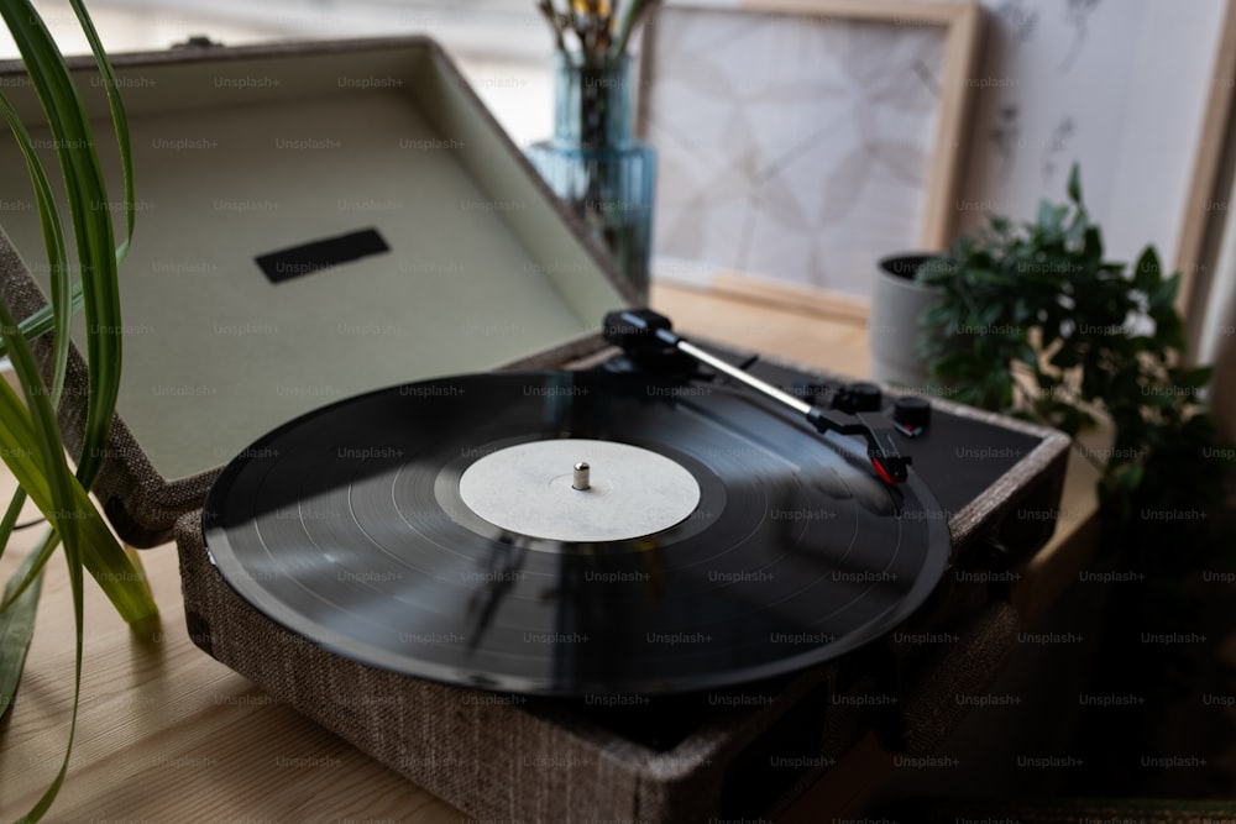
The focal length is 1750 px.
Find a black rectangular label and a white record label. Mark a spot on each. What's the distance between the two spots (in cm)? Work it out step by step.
Black rectangular label: at (320, 255), depth ≈ 89.8 cm
White record label: at (574, 510), depth ≈ 72.0 cm
Gap across the image ≈ 18.1 cm
Depth gap = 89.8 - 72.0 = 17.8 cm
Straight-line distance = sqrt(gap across the image^2 + depth gap^2) = sqrt(18.1^2 + 17.8^2) = 25.4 cm
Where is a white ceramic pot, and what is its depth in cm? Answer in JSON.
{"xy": [899, 321], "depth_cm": 102.0}
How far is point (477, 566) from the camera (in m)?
0.675
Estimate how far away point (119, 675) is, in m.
0.757
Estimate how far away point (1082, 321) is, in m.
0.956
